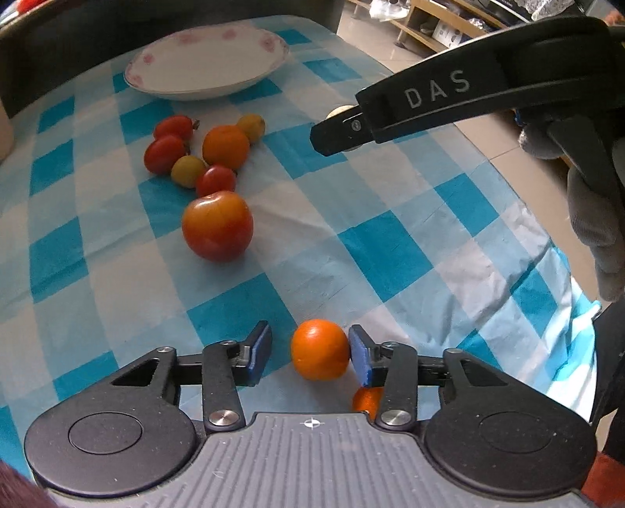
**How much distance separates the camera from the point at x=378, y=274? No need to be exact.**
It's 8 inches away.

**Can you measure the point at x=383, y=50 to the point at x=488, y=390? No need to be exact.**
~56 inches

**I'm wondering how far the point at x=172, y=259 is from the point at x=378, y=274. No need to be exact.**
Roughly 5 inches in a straight line.

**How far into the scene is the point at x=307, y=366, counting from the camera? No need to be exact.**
About 5 inches from the camera.

